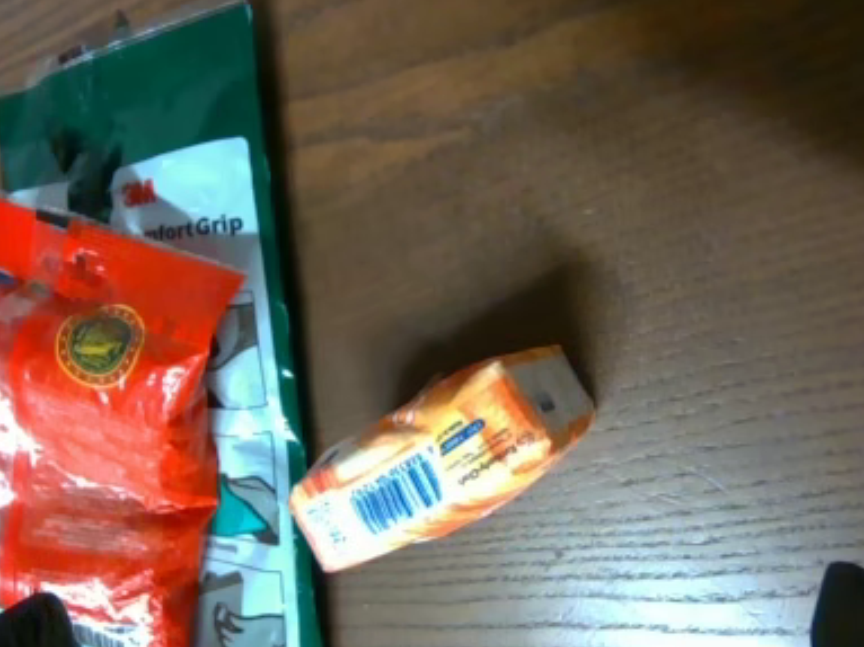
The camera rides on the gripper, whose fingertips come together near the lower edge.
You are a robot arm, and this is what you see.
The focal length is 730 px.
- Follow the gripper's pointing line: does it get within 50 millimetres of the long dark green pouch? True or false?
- False.
